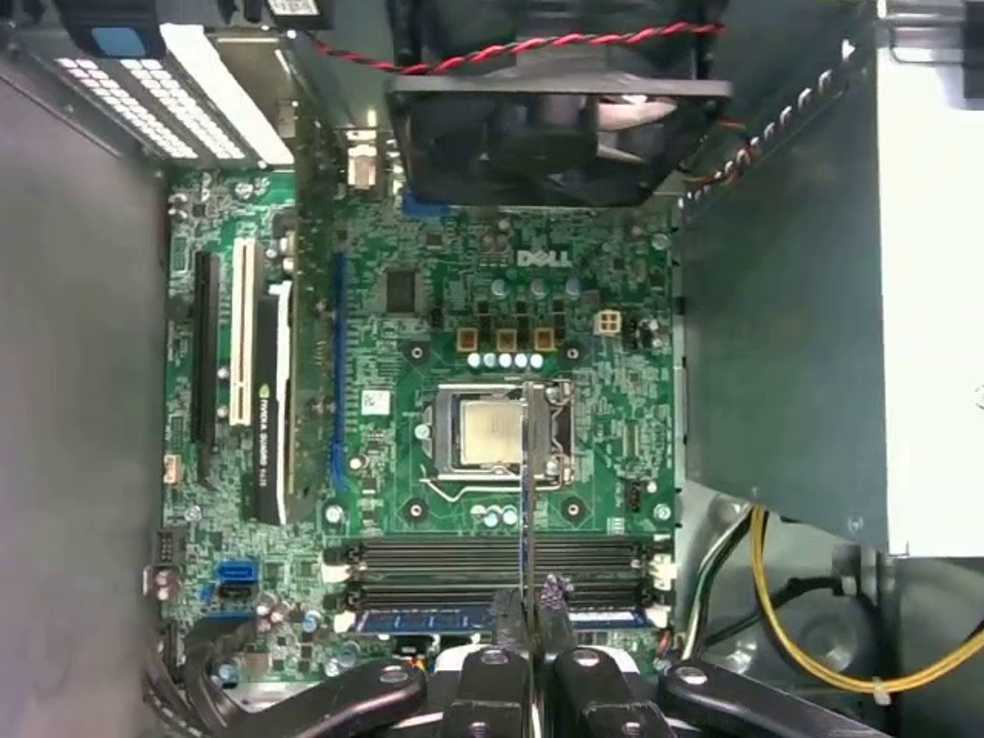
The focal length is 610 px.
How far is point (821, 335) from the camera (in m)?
0.19
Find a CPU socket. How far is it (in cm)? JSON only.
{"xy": [477, 438], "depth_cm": 28.7}
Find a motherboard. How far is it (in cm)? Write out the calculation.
Pixel: (363, 339)
Edge pixels: (165, 401), (672, 401)
Size in the image = 672 - 165 = 507 px
Real size ~ 24.3 cm
Depth = focal length * real size / size in the image = 610 * 24.3 / 507 = 29.2 cm
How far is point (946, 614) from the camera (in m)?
0.26
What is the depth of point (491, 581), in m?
0.29
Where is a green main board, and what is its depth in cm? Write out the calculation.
Pixel: (452, 257)
Edge pixels: (167, 377), (671, 368)
Size in the image = sqrt((671 - 167)**2 + (377 - 368)**2) = 504 px
Real size ~ 24.2 cm
Depth = focal length * real size / size in the image = 610 * 24.2 / 504 = 29.3 cm
